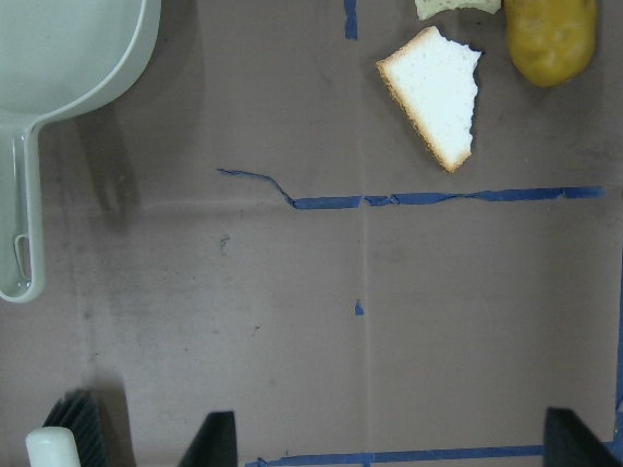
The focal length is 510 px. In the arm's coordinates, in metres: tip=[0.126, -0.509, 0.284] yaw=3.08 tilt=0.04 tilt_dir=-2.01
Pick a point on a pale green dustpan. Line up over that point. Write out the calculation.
Pale green dustpan: at (76, 35)
Spot straight below the gripper: (360, 280)
Gap right in the image ≈ -0.229 m
Gap up in the image ≈ 0.211 m
Image right, in the arm's axes = (cos(yaw), sin(yaw)) = (cos(3.08), sin(3.08)) = (-0.998, 0.062)
Image up, in the arm's axes = (-sin(yaw), cos(yaw)) = (-0.062, -0.998)
Move = gap right * image right + gap up * image up = -0.229 * (-0.998, 0.062) + 0.211 * (-0.062, -0.998) = (0.215, -0.225) m
Goal = tip + move = (0.126, -0.509) + (0.215, -0.225) = (0.341, -0.734) m
Distance to move = sqrt(0.215^2 + (-0.225)^2) = 0.311 m
Lined up before moving (within 0.02 m)? 0.311 >= 0.02, so no
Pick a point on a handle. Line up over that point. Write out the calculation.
Handle: at (23, 272)
Spot straight below the gripper: (360, 280)
Gap right in the image ≈ -0.242 m
Gap up in the image ≈ 0.024 m
Image right, in the arm's axes = (cos(yaw), sin(yaw)) = (cos(3.08), sin(3.08)) = (-0.998, 0.062)
Image up, in the arm's axes = (-sin(yaw), cos(yaw)) = (-0.062, -0.998)
Move = gap right * image right + gap up * image up = -0.242 * (-0.998, 0.062) + 0.024 * (-0.062, -0.998) = (0.240, -0.039) m
Goal = tip + move = (0.126, -0.509) + (0.240, -0.039) = (0.366, -0.548) m
Distance to move = sqrt(0.240^2 + (-0.039)^2) = 0.243 m
Lined up before moving (within 0.02 m)? 0.243 >= 0.02, so no
